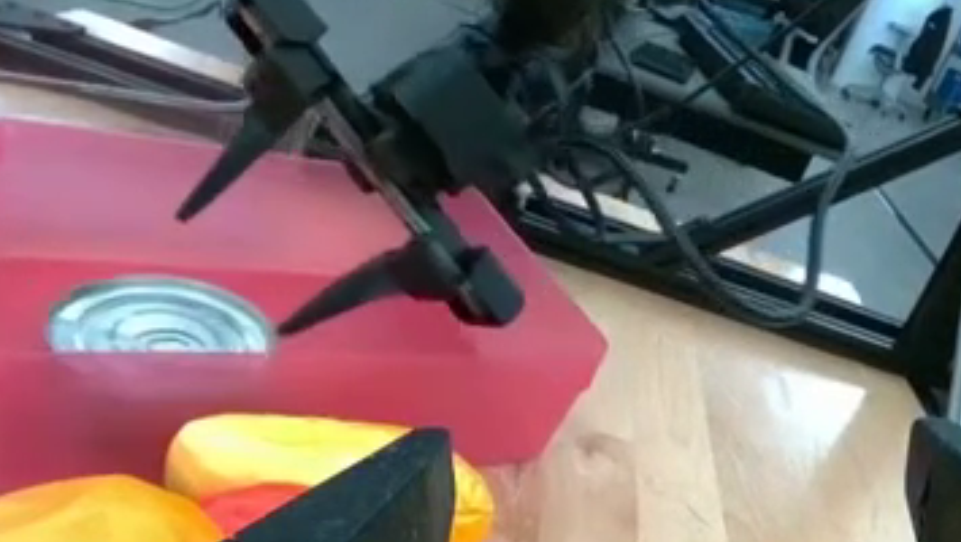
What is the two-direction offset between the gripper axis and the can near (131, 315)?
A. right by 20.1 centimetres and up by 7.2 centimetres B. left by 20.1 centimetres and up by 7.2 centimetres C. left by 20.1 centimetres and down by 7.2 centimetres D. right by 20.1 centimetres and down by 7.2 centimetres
C
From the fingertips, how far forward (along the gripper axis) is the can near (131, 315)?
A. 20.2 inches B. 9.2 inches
B
